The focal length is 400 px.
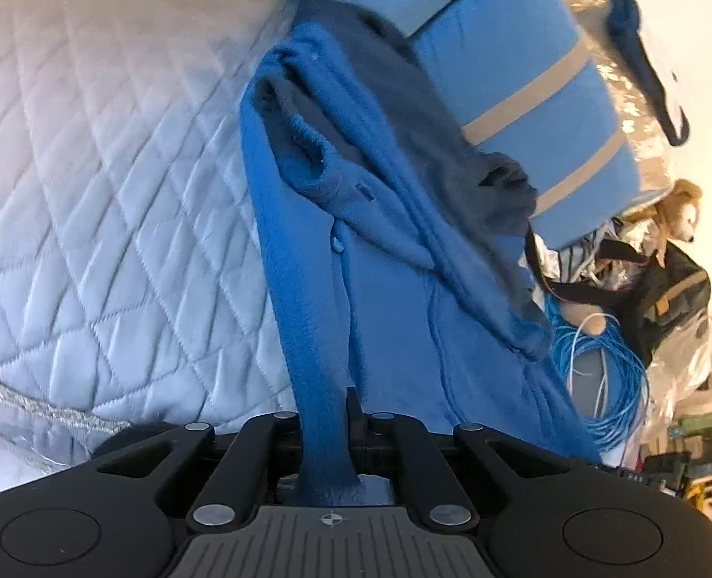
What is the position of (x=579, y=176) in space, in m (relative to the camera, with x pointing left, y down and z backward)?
(-0.443, -0.223, -0.682)

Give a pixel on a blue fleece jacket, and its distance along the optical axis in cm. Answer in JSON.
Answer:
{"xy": [387, 287], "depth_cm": 35.2}

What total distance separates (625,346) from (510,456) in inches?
36.93

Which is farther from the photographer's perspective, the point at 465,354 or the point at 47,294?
the point at 465,354

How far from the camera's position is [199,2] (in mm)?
299

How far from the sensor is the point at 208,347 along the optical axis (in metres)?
0.23

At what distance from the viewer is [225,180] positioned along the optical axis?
280 millimetres

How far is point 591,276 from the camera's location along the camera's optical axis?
2.651 ft

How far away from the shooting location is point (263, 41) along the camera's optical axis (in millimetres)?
365

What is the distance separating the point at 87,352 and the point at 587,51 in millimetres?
795

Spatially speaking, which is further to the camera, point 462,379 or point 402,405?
point 462,379

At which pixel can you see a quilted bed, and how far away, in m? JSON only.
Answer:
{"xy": [65, 211], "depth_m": 0.180}

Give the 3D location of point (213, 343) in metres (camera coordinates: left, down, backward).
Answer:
(0.087, 0.033, -0.233)

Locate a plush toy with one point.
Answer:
(678, 211)

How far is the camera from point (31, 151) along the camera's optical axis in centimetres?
16.0

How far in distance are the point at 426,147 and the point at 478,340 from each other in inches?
9.01

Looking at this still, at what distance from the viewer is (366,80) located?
1.288 ft

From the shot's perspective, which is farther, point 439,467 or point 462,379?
point 462,379

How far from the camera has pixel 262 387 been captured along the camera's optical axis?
0.25 meters
